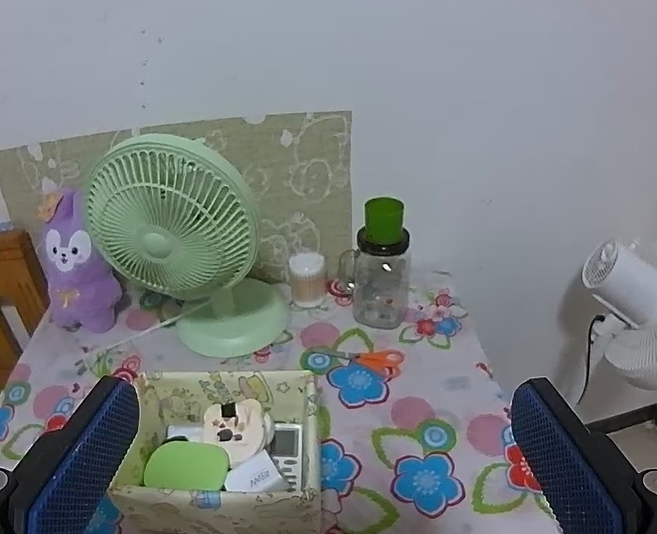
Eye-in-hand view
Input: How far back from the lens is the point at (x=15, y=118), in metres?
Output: ~0.589 m.
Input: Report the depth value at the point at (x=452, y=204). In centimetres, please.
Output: ~74.6 cm.
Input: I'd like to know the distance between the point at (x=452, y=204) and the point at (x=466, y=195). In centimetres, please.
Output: ~2.7 cm.
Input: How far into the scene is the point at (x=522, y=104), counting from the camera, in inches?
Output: ~25.8 in.
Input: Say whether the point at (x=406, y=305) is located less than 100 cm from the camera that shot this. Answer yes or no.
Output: Yes.
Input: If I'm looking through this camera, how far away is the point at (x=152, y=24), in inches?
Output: ~21.6 in.
